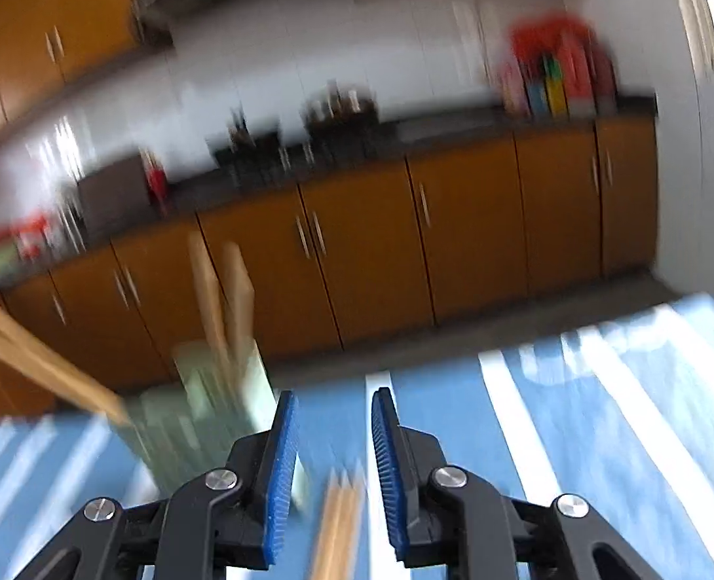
From where the picture was taken, the spot at (145, 50) is about 1.35 meters away.
Looking through the camera, the spot at (78, 503) is about 0.35 meters away.
By my estimate, the spot at (361, 143) is 1.55 meters from the camera.
The spot at (57, 194) and the spot at (483, 404) differ in depth, and the closer of them is the spot at (483, 404).
From the spot at (78, 503) to the spot at (361, 143) it is 1.51 meters.
